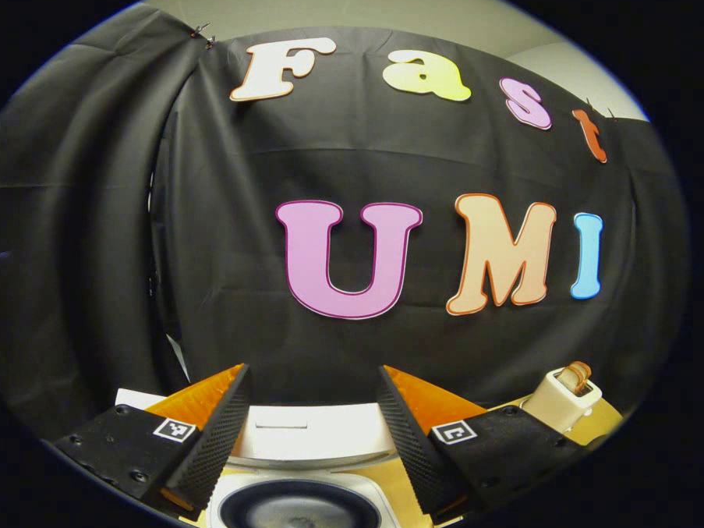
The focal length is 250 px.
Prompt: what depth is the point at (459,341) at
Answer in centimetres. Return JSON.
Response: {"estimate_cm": 58.0}

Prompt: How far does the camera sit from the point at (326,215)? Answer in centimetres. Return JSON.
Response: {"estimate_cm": 52.3}

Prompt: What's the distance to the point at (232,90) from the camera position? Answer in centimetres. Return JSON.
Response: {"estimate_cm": 47.1}

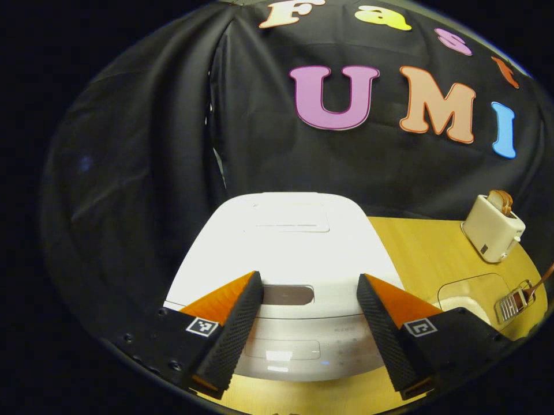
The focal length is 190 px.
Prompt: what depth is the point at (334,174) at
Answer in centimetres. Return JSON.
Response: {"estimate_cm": 64.8}

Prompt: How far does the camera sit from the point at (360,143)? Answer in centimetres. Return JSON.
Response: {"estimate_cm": 56.2}

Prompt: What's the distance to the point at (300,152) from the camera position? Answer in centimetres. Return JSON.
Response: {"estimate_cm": 64.4}

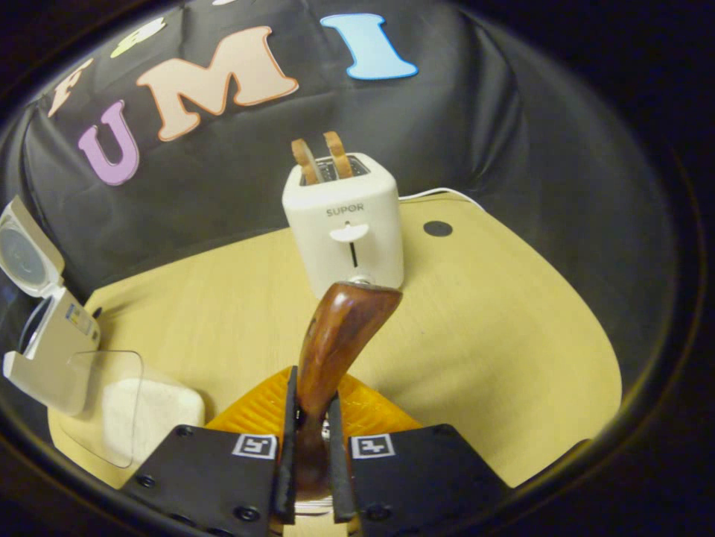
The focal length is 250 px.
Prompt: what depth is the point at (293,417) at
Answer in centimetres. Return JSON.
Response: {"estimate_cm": 8.4}

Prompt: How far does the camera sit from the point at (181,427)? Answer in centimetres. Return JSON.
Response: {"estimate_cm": 5.1}

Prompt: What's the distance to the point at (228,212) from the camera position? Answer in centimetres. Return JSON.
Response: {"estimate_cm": 57.8}

